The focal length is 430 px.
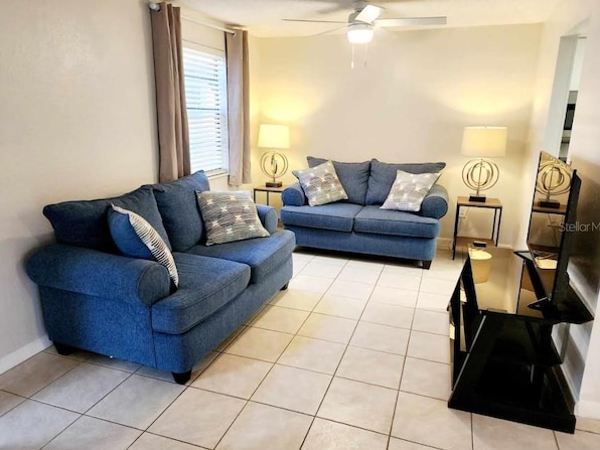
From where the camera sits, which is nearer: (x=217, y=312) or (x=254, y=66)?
(x=217, y=312)

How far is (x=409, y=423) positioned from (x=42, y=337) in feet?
7.04

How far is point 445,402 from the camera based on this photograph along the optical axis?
2173 mm

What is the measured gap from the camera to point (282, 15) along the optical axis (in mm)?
3880

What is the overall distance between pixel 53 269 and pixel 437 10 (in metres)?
3.46

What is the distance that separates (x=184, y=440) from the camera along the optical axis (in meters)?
1.89

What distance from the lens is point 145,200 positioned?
9.42ft

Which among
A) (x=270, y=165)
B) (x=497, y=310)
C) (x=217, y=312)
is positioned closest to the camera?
(x=497, y=310)

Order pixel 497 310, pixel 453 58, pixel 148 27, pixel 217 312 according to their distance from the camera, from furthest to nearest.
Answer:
pixel 453 58 → pixel 148 27 → pixel 217 312 → pixel 497 310

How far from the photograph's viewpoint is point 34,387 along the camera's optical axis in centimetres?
223

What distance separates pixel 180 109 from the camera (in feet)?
11.7

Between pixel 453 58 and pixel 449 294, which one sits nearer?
pixel 449 294

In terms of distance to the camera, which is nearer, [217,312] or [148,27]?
[217,312]

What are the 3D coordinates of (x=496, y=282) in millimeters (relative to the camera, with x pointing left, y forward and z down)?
(-1130, 2510, 330)

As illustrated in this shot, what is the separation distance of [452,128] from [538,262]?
2473 mm

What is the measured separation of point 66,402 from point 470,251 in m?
2.64

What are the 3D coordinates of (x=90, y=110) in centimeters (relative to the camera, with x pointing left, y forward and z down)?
(137, 282, -75)

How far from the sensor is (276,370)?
242cm

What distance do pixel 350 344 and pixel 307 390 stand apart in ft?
1.78

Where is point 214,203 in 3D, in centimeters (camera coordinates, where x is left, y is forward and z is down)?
(65, 329, -16)

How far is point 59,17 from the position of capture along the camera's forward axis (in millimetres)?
2540

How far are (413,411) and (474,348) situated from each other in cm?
42

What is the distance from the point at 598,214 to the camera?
2.07m
